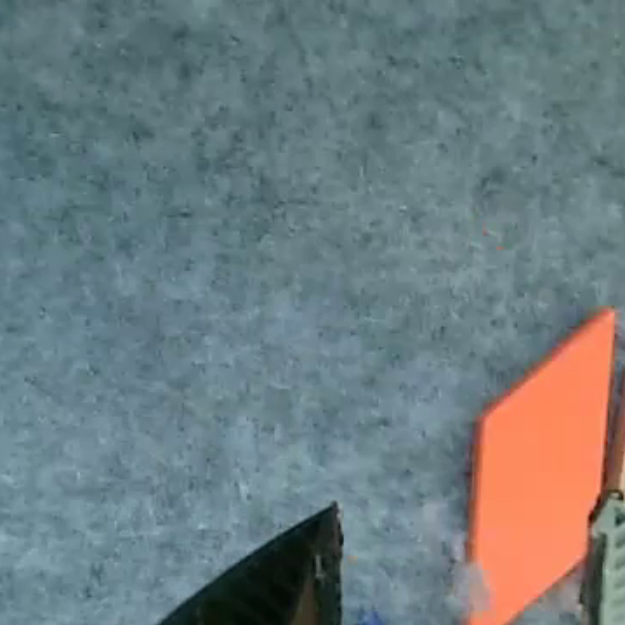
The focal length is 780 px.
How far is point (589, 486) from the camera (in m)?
0.158
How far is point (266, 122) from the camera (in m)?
0.159
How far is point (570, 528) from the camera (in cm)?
15.8
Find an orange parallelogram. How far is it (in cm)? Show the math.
Location: (542, 434)
Opposite edges: (475, 474), (599, 485)
Apparent size = √((599 − 475)² + (485 − 474)²) = 124 px
Physical size ≈ 2.5 cm
Distance from the camera = focal length × physical size ÷ apparent size = 780 × 2.5 ÷ 124 = 15.7 cm
